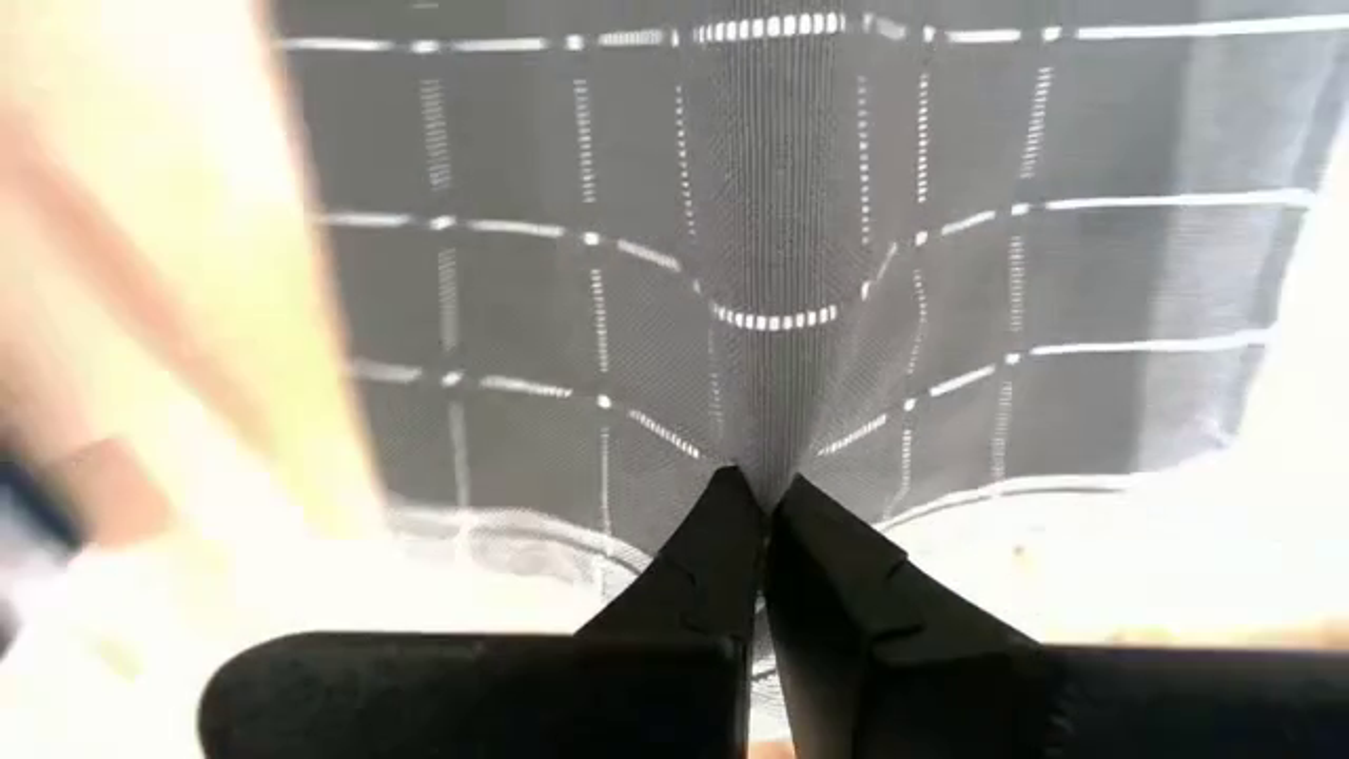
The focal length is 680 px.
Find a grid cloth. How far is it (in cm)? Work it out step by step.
Pixel: (907, 211)
Endpoints: (342, 299), (1276, 299)
Size in the image = 1276 - 342 = 934 px
Actual size ~ 23.3 cm
Distance = focal length * actual size / size in the image = 680 * 23.3 / 934 = 17.0 cm
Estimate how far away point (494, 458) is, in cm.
19.1
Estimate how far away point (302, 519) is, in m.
0.209
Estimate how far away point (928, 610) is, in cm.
6.2
